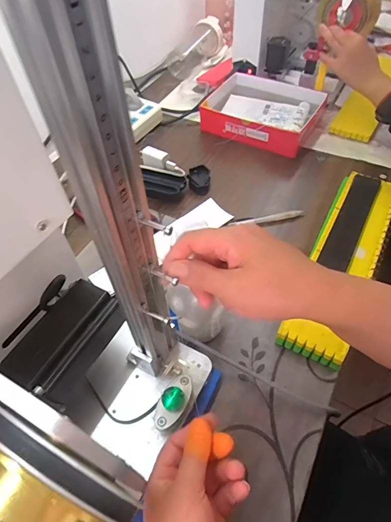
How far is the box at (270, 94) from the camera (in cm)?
72.6
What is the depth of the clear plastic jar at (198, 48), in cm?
90.5
